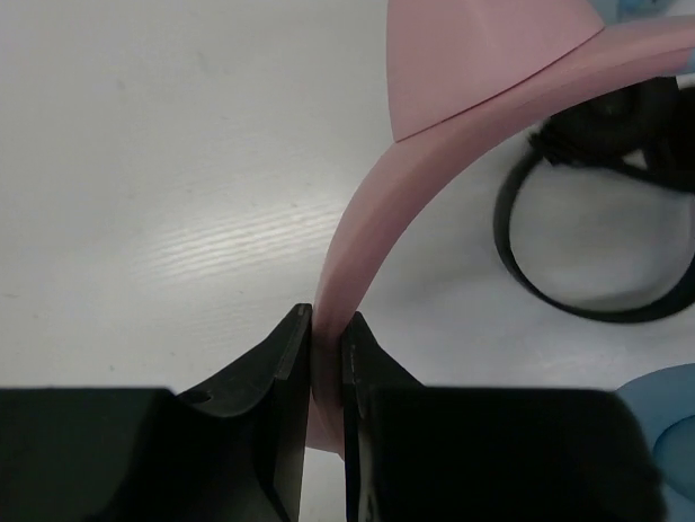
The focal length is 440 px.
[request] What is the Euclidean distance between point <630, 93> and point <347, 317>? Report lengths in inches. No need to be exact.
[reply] Approximately 10 in.
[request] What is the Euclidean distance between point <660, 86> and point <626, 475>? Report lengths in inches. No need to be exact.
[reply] Approximately 12 in.
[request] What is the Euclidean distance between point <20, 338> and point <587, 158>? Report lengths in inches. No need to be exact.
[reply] Approximately 17 in.
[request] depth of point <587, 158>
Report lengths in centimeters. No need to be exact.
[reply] Approximately 28 cm.
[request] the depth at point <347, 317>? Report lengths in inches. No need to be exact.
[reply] Approximately 5 in.
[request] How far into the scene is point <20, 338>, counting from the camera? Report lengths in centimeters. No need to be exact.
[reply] Approximately 34 cm.
